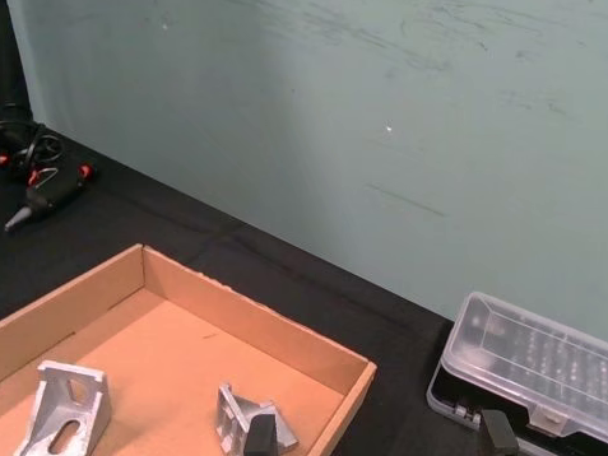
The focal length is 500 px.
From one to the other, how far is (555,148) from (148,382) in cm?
50.1

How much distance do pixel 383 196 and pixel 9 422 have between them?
539 mm

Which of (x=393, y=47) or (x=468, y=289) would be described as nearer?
(x=393, y=47)

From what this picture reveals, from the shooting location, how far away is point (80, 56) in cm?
95.2

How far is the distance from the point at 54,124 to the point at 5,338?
88.7 cm

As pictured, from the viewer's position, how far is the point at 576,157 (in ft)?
1.836

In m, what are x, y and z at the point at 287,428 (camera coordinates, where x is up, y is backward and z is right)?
(-0.127, -0.311, -0.010)

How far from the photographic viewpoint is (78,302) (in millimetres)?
348

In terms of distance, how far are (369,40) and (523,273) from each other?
1.202 ft

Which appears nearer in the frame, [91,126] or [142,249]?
[142,249]

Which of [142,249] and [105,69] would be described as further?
[105,69]

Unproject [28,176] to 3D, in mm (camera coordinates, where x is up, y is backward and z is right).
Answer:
(47, -486, -255)

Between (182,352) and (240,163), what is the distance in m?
0.529

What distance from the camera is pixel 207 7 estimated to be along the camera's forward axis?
2.485 feet

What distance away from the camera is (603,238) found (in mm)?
578

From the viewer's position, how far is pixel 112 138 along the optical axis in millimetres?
998

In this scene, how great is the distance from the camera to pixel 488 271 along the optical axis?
2.228 ft

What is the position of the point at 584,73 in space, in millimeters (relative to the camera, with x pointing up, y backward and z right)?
(167, -524, 301)

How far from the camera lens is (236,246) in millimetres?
469

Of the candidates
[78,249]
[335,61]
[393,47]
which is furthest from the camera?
[335,61]

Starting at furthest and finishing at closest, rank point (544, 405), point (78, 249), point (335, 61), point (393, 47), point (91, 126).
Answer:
point (91, 126) > point (335, 61) > point (393, 47) > point (78, 249) > point (544, 405)

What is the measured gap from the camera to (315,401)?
1.101ft

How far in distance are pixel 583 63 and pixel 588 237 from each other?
205 mm
